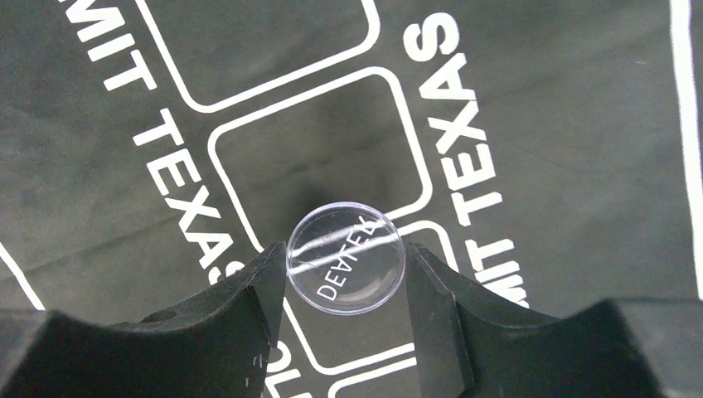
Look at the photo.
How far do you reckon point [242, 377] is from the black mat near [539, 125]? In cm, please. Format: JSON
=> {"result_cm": 16.3}
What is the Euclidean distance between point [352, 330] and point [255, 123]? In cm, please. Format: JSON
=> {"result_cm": 12.2}
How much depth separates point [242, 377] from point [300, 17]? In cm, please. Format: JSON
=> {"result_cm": 7.8}
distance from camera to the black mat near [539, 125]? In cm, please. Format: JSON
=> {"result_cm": 16.9}
